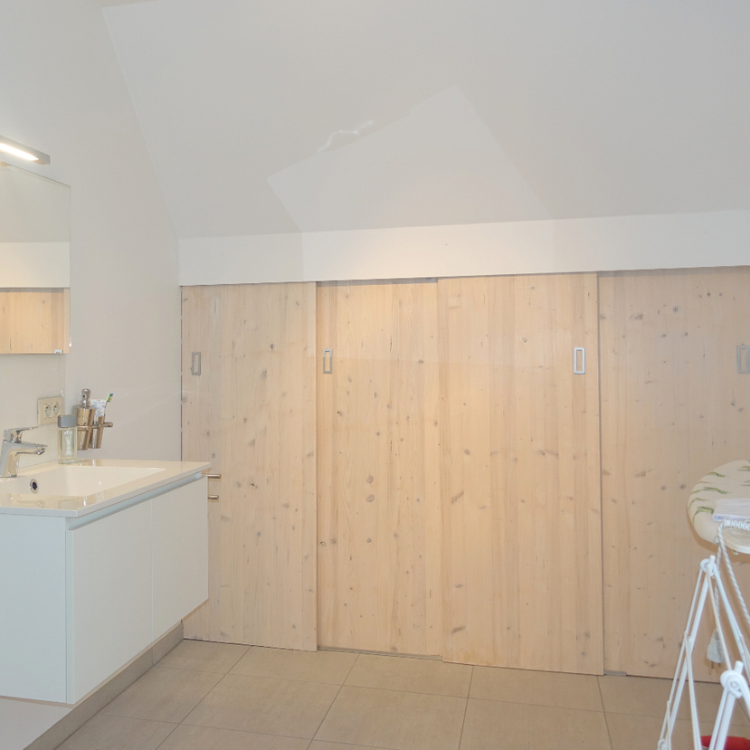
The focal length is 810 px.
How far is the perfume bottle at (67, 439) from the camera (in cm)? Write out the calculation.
Endpoints: (66, 414), (69, 463)
Real size ≈ 15.3 cm
Size in the image = √((69 - 66)² + (463 - 414)²) = 49 px
Depth = focal length × real size / size in the image = 810 × 15.3 / 49 = 252.9 cm
